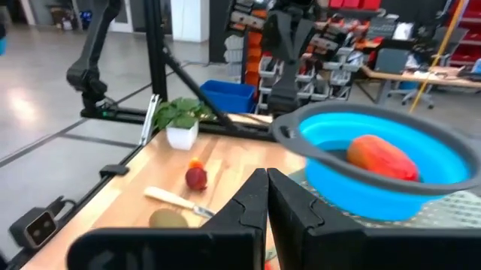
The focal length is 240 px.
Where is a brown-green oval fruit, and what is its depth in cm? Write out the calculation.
Location: (166, 218)
Endpoints: (149, 218), (184, 218)
Span in the image = 184 - 149 = 35 px
Physical span: about 5.6 cm
Distance from the camera = focal length * physical span / span in the image = 240 * 5.6 / 35 = 38.4 cm
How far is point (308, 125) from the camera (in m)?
0.342
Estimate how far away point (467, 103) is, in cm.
378.8
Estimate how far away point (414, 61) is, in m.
2.163
